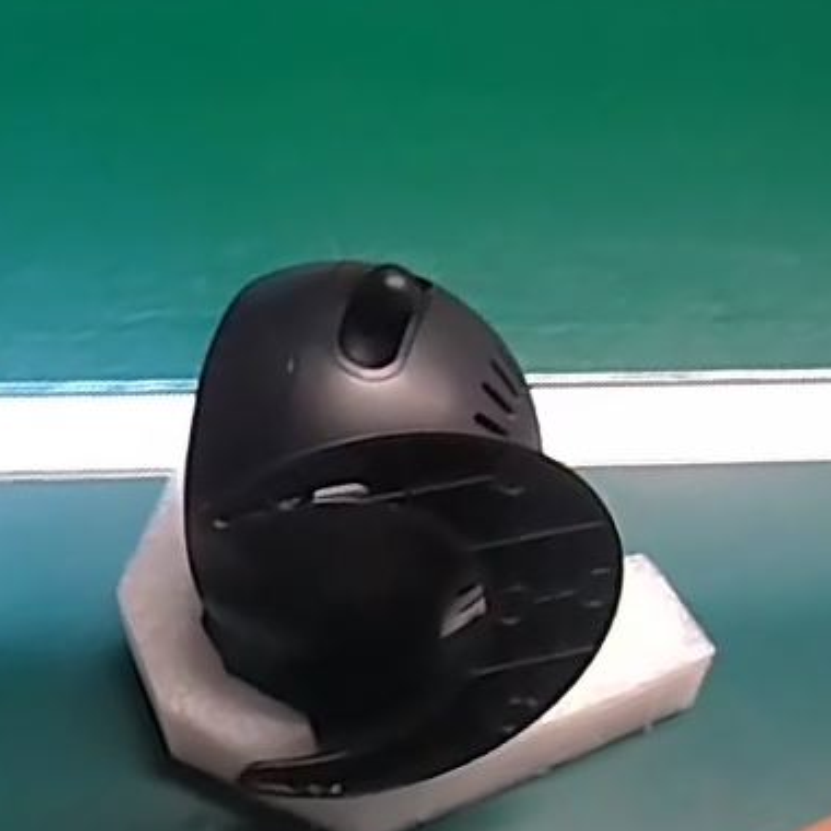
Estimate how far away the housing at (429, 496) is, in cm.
33.6
